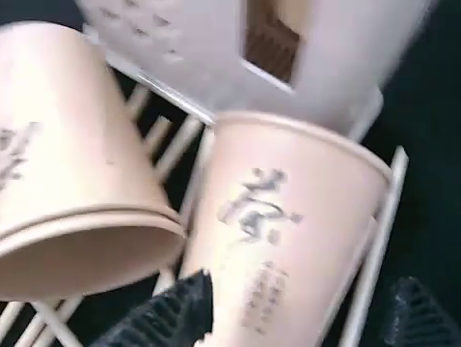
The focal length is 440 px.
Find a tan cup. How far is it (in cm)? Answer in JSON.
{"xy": [76, 219], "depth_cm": 13.6}
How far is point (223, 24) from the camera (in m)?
0.15
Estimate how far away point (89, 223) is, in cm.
13.7
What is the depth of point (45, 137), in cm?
14.7
